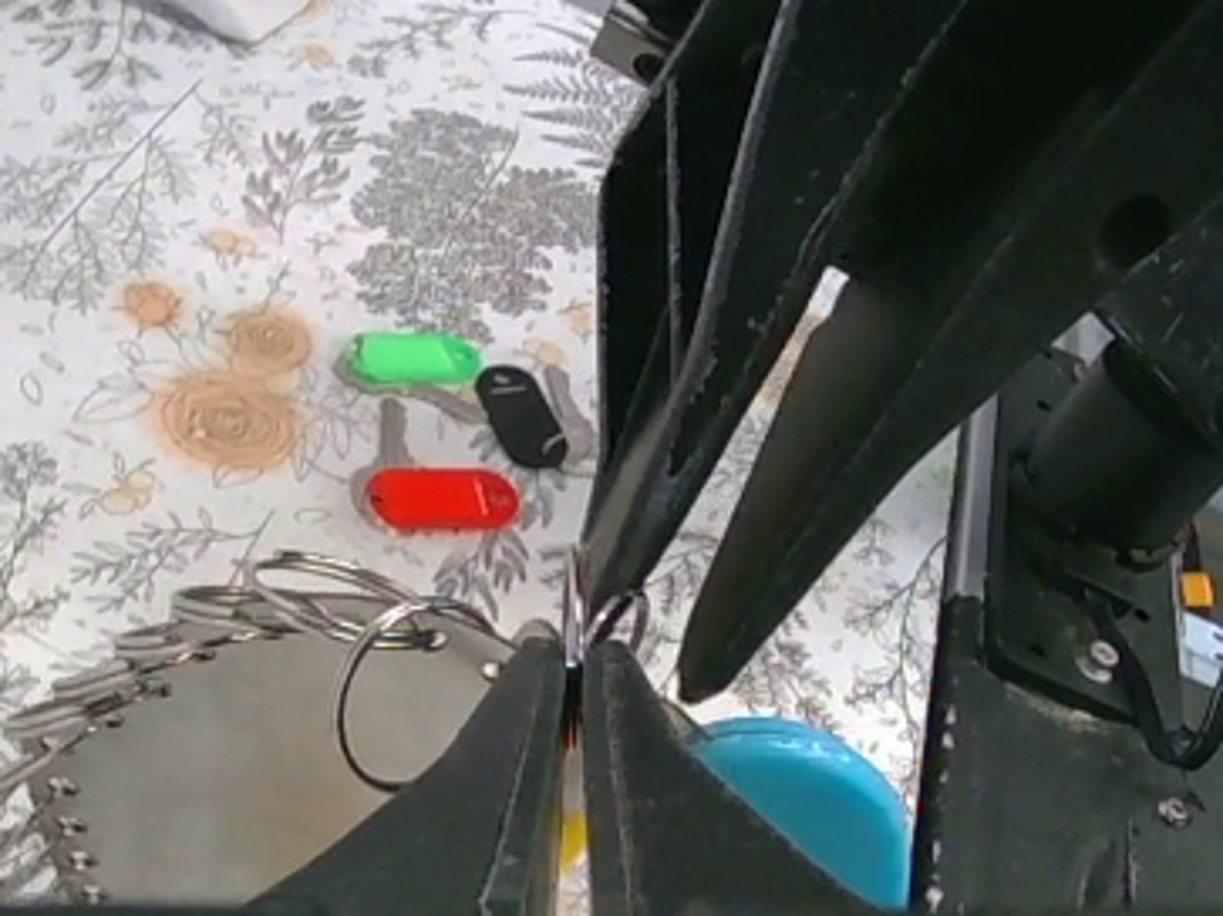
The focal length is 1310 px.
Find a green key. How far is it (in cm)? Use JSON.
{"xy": [385, 355], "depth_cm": 43.1}
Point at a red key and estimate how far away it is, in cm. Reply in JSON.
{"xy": [416, 496], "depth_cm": 39.2}
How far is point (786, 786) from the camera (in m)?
0.164
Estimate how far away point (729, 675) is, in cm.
17.2
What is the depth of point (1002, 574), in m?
0.449
